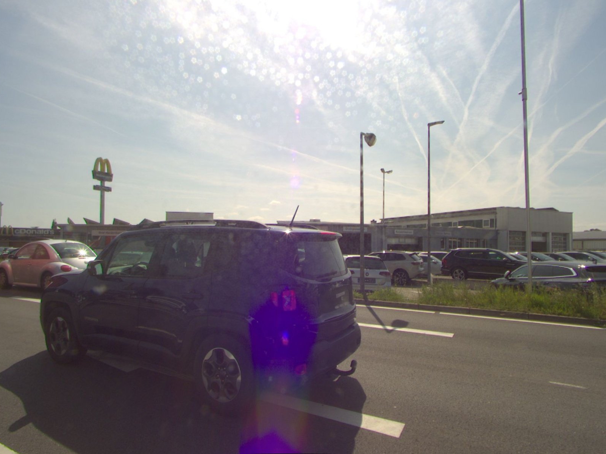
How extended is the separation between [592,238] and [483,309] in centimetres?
7667

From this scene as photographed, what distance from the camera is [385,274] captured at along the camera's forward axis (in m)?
11.3

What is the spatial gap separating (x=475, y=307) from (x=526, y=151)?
3.77m

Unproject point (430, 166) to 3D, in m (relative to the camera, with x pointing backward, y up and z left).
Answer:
(-19.85, 3.03, -6.66)

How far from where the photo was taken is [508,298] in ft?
25.8

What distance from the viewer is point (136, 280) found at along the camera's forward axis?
370cm

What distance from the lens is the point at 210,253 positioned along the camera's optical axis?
11.2ft

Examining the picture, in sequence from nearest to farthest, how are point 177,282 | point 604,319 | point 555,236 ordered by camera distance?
point 177,282, point 604,319, point 555,236

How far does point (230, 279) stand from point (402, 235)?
40026mm

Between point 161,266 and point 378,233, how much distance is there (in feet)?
124

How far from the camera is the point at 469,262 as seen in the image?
19.0 metres

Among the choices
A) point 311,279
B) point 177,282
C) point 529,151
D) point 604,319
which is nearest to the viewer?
point 311,279

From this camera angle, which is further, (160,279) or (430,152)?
(430,152)

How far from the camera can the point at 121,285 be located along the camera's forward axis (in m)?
3.76

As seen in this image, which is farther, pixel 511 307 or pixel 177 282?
pixel 511 307

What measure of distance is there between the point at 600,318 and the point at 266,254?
6833mm

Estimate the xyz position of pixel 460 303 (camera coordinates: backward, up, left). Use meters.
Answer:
(-8.11, -1.58, -3.37)

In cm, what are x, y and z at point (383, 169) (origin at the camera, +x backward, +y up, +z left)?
(-3999, 586, -845)

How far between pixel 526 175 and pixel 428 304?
3.68 metres

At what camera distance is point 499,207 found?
50389 millimetres

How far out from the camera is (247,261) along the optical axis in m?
3.25

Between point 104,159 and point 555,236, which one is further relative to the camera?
point 555,236

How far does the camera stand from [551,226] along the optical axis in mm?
52207
